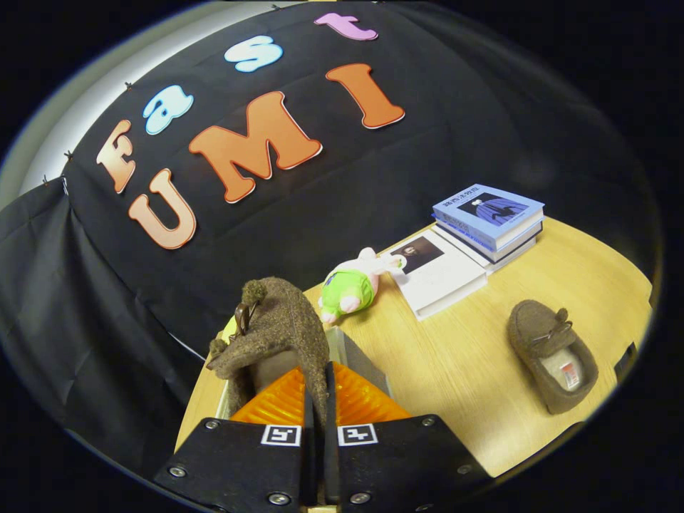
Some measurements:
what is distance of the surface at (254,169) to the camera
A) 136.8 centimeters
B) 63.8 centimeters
B

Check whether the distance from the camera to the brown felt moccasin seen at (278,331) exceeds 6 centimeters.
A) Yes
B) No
A

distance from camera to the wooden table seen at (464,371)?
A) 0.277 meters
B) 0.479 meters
A

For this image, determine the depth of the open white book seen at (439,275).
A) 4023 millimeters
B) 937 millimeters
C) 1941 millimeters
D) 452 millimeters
D

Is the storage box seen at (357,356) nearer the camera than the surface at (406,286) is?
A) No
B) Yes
B

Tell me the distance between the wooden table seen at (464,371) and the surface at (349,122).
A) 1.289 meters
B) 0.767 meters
B

